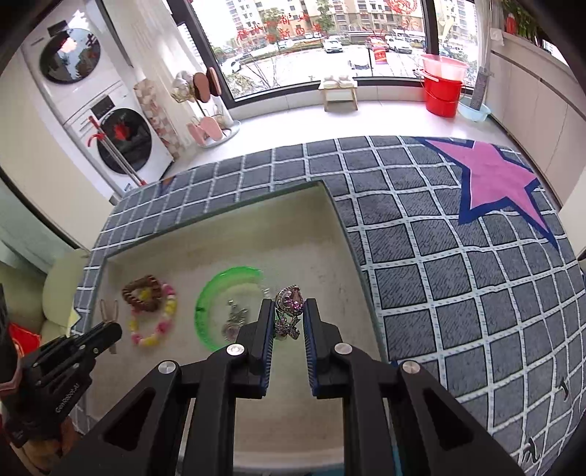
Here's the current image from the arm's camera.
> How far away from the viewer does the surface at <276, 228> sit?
207 millimetres
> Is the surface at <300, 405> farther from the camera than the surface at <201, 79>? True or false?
False
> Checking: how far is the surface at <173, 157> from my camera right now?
1594 millimetres
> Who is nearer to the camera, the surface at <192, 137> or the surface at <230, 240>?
The surface at <230, 240>
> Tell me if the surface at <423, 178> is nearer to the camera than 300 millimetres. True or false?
True
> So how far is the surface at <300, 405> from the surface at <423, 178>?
242 millimetres
